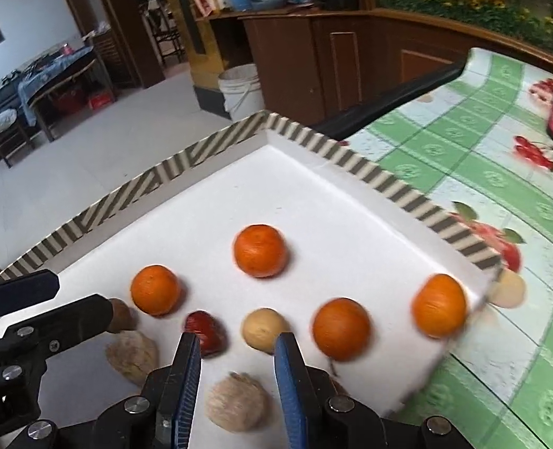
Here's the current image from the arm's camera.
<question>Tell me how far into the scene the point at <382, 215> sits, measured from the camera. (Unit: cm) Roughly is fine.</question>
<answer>Its depth is about 22 centimeters.</answer>
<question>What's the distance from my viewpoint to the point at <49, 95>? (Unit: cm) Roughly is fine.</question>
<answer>Estimated at 277 centimeters.</answer>
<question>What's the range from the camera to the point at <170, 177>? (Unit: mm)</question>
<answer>The point at <170, 177> sits about 244 millimeters away.</answer>
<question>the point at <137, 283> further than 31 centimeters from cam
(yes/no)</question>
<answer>no</answer>
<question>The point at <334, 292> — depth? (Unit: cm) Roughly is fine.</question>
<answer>19 centimeters.</answer>
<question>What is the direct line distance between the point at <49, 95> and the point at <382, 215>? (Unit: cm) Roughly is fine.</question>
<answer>roughly 390 centimeters</answer>
